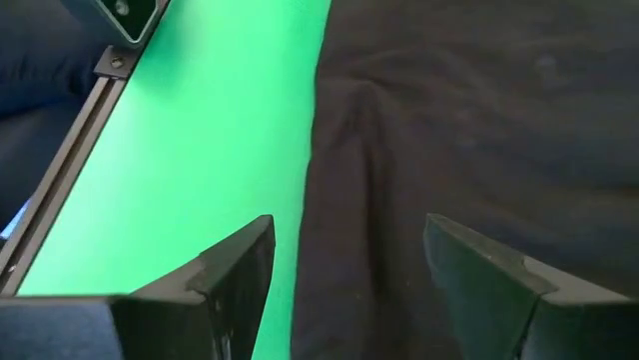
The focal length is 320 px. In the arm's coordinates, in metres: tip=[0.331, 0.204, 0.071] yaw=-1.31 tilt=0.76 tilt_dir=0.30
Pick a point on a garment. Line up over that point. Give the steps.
Garment: pixel (475, 125)
Where the gripper would land: (343, 257)
Offset right in the image ≈ 0.073 m
Offset up in the image ≈ 0.068 m
Image right, in the arm's axes = (cos(yaw), sin(yaw)) = (cos(-1.31), sin(-1.31)) = (0.258, -0.966)
Image up, in the arm's axes = (-sin(yaw), cos(yaw)) = (0.966, 0.258)
Move = offset right × image right + offset up × image up = 0.073 × (0.258, -0.966) + 0.068 × (0.966, 0.258) = (0.085, -0.053) m
New position = tip + move = (0.331, 0.204) + (0.085, -0.053) = (0.416, 0.151) m
Length of the move = √(0.085² + (-0.053)²) = 0.100 m
Lined up already (within 0.02 m)? 0.100 ≥ 0.02, so no
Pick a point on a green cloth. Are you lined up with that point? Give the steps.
Green cloth: pixel (196, 165)
Where the gripper would land: (343, 257)
Offset right in the image ≈ -0.086 m
Offset up in the image ≈ 0.057 m
Image right, in the arm's axes = (cos(yaw), sin(yaw)) = (cos(-1.31), sin(-1.31)) = (0.258, -0.966)
Image up, in the arm's axes = (-sin(yaw), cos(yaw)) = (0.966, 0.258)
Move = offset right × image right + offset up × image up = -0.086 × (0.258, -0.966) + 0.057 × (0.966, 0.258) = (0.033, 0.098) m
New position = tip + move = (0.331, 0.204) + (0.033, 0.098) = (0.364, 0.302) m
Length of the move = √(0.033² + 0.098²) = 0.103 m
Lined up (within 0.02 m)? 0.103 ≥ 0.02, so no
